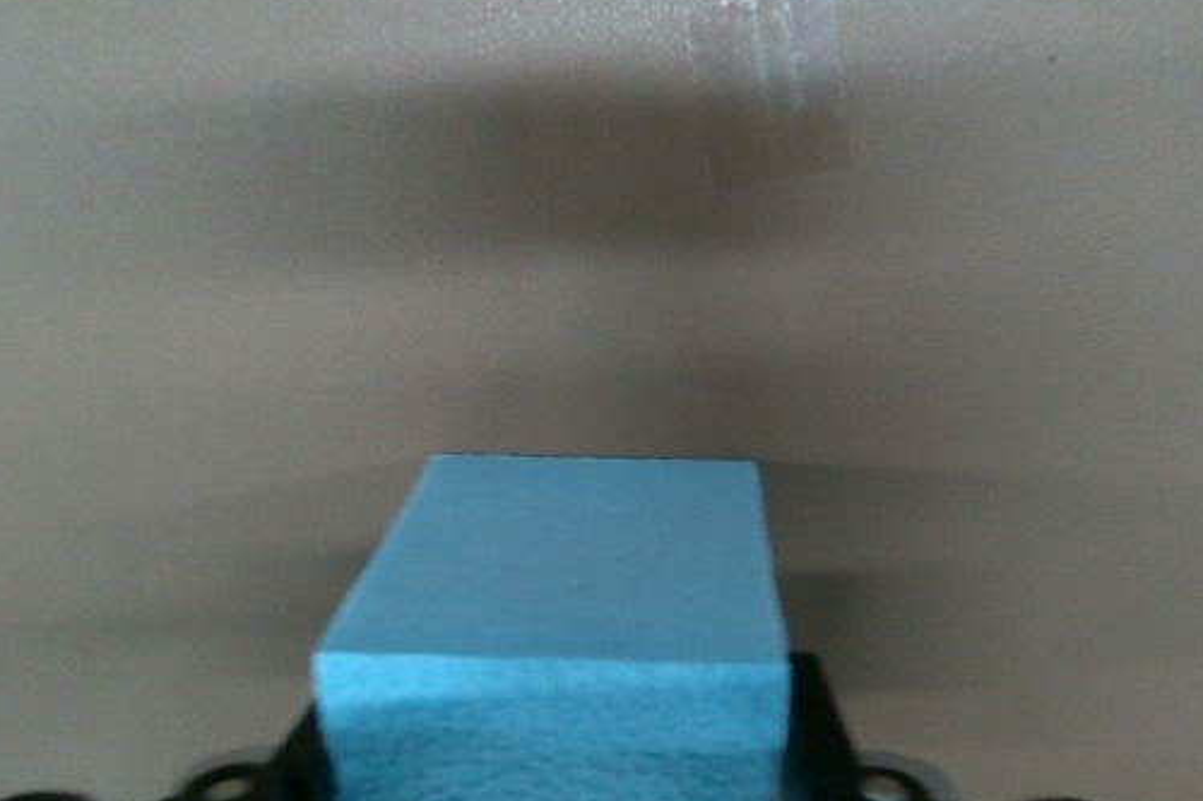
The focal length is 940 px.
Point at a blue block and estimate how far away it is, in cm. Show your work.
Location: (552, 672)
Edges: (316, 681), (787, 681)
Span in the image = 787 - 316 = 471 px
True span ≈ 5.8 cm
Depth = focal length × true span / span in the image = 940 × 5.8 / 471 = 11.6 cm
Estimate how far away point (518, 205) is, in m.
0.15
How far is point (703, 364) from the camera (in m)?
0.16
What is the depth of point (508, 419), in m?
0.16
